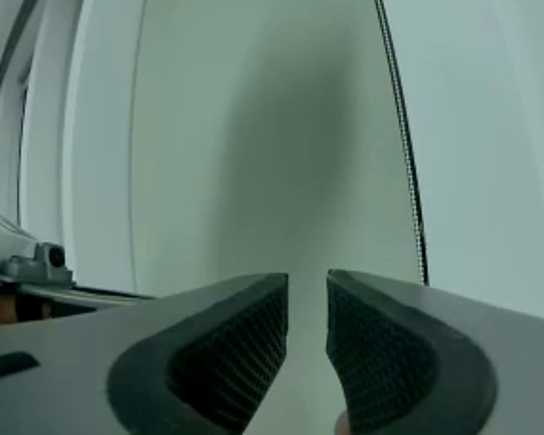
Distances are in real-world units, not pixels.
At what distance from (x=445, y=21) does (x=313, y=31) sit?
0.34 m

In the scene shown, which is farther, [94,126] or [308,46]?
[94,126]

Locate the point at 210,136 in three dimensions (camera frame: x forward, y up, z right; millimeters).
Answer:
(622, 175, -139)

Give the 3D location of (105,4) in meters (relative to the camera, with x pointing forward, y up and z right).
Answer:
(0.675, 0.615, -0.546)

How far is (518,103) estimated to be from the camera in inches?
6.13

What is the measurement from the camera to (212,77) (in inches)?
23.92

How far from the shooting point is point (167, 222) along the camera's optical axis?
0.74 m

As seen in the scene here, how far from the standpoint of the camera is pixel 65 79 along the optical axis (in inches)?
52.42

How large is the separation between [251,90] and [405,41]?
15.73 inches

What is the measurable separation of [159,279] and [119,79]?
0.59 metres

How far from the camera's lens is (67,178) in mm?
685

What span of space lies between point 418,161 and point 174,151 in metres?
0.62

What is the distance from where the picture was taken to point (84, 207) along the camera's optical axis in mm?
717

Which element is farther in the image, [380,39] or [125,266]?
[125,266]

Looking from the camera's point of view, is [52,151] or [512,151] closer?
[512,151]

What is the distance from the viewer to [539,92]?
0.474 feet

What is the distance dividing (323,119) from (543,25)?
35.5cm

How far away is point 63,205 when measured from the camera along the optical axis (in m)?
0.70

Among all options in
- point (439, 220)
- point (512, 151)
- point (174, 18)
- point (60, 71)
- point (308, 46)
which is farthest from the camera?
point (60, 71)

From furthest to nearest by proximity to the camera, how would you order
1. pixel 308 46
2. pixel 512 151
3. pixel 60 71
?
pixel 60 71, pixel 308 46, pixel 512 151

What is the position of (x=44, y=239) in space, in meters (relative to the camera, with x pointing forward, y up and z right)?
(1.338, -0.175, -1.153)

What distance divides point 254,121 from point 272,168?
10.5cm

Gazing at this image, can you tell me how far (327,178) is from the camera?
470 mm
